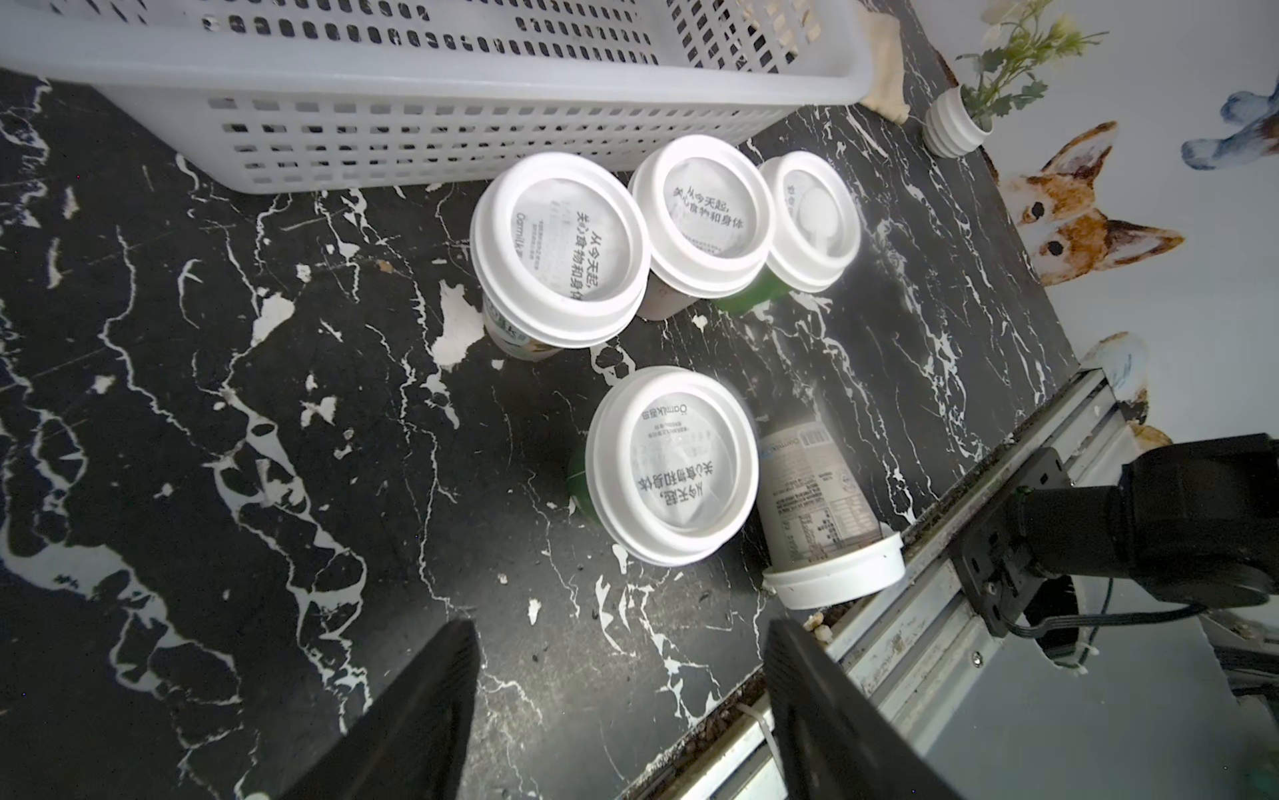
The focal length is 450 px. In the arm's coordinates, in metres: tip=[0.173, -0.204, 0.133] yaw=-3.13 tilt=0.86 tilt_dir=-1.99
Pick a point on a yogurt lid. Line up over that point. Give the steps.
Yogurt lid: at (819, 226)
Going straight down, the gripper lands at: (505, 584)
Error right in the picture ≈ 0.143 m
Error up in the picture ≈ 0.172 m
Picture right, in the arm's axes = (cos(yaw), sin(yaw)) = (cos(-3.13), sin(-3.13)) = (-1.000, -0.012)
Picture up, in the arm's axes = (-sin(yaw), cos(yaw)) = (0.012, -1.000)
Move = error right × picture right + error up × picture up = 0.143 × (-1.000, -0.012) + 0.172 × (0.012, -1.000) = (-0.141, -0.174) m
Target = tip + move = (0.173, -0.204) + (-0.141, -0.174) = (0.032, -0.378) m
Length of the move = √((-0.141)² + (-0.174)²) = 0.224 m
Lined up already (within 0.02 m)? 0.224 ≥ 0.02, so no
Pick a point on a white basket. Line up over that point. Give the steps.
White basket: at (304, 95)
Going straight down, the gripper lands at: (505, 584)
Error right in the picture ≈ -0.082 m
Error up in the picture ≈ 0.124 m
Picture right, in the arm's axes = (cos(yaw), sin(yaw)) = (cos(-3.13), sin(-3.13)) = (-1.000, -0.012)
Picture up, in the arm's axes = (-sin(yaw), cos(yaw)) = (0.012, -1.000)
Move = error right × picture right + error up × picture up = -0.082 × (-1.000, -0.012) + 0.124 × (0.012, -1.000) = (0.083, -0.123) m
Target = tip + move = (0.173, -0.204) + (0.083, -0.123) = (0.256, -0.327) m
Length of the move = √(0.083² + (-0.123)²) = 0.148 m
Lined up already (within 0.02 m)? 0.148 ≥ 0.02, so no
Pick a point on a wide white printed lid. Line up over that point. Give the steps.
Wide white printed lid: at (561, 254)
Going straight down, the gripper lands at: (505, 584)
Error right in the picture ≈ -0.002 m
Error up in the picture ≈ 0.119 m
Picture right, in the arm's axes = (cos(yaw), sin(yaw)) = (cos(-3.13), sin(-3.13)) = (-1.000, -0.012)
Picture up, in the arm's axes = (-sin(yaw), cos(yaw)) = (0.012, -1.000)
Move = error right × picture right + error up × picture up = -0.002 × (-1.000, -0.012) + 0.119 × (0.012, -1.000) = (0.003, -0.119) m
Target = tip + move = (0.173, -0.204) + (0.003, -0.119) = (0.176, -0.323) m
Length of the move = √(0.003² + (-0.119)²) = 0.119 m
Lined up already (within 0.02 m)? 0.119 ≥ 0.02, so no
